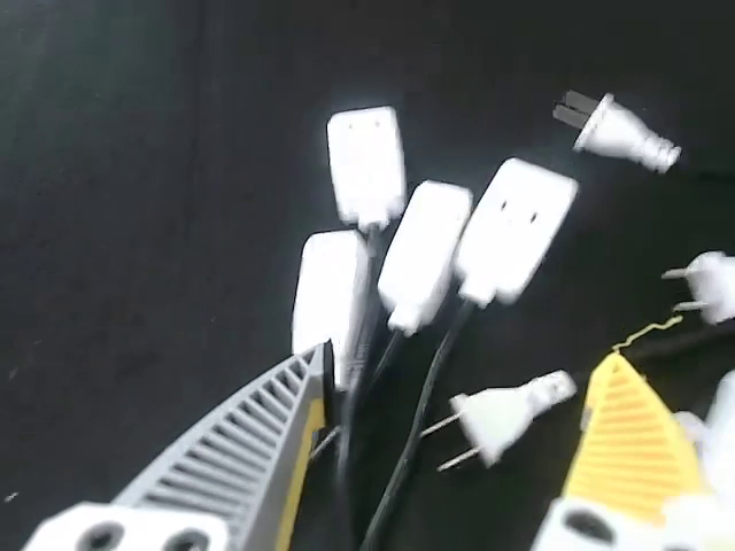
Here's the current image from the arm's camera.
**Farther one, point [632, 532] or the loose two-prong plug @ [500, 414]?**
The loose two-prong plug @ [500, 414].

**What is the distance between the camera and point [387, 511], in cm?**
18.1 cm.

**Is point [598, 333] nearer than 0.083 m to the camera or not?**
No.

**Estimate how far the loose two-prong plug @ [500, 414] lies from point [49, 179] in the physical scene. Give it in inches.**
9.7 in.

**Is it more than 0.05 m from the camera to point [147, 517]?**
Yes.

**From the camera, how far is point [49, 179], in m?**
0.271 m.

